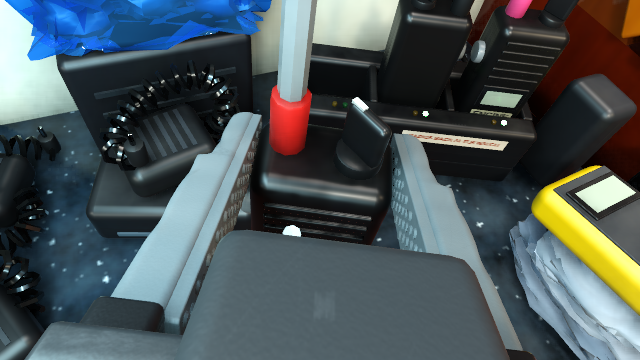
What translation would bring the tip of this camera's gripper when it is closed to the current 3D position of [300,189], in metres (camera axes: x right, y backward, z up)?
(-0.009, 0.028, -0.018)

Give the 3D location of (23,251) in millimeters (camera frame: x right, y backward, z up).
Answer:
(-210, -300, -51)

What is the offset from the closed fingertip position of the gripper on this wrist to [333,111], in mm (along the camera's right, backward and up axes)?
(8, -154, 37)

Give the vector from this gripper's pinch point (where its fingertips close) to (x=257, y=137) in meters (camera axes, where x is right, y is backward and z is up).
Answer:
(-0.025, 0.016, 0.001)

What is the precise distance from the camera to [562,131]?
34.2 cm

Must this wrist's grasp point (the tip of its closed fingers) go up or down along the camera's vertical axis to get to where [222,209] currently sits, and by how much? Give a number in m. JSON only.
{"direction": "down", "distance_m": 0.022}

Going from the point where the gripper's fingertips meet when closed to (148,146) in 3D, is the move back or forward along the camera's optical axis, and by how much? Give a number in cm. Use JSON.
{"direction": "forward", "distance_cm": 11.1}

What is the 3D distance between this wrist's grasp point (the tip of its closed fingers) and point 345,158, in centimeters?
2.9

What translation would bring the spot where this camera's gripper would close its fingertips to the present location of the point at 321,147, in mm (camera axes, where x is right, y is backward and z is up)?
(-2, 19, -3)

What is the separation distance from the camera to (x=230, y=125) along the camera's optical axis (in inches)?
5.91

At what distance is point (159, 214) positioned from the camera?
0.286 m

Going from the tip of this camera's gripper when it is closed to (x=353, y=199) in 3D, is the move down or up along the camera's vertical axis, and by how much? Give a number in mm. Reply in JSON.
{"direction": "down", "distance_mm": 21}

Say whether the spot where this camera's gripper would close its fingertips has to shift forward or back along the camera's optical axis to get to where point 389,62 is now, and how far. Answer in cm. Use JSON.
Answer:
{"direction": "forward", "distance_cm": 14.6}

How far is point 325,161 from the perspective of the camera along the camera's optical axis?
0.478 ft

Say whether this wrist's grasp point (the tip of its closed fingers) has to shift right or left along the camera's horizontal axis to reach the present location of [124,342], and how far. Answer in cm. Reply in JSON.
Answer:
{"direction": "left", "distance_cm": 3.0}

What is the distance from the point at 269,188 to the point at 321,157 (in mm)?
21

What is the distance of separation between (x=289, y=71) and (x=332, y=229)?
61mm

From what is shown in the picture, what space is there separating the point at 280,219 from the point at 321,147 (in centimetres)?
2.9

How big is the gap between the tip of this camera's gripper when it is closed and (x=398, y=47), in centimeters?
16.3

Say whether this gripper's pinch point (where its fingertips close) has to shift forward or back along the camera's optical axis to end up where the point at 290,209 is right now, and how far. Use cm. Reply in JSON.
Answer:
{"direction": "back", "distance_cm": 2.4}
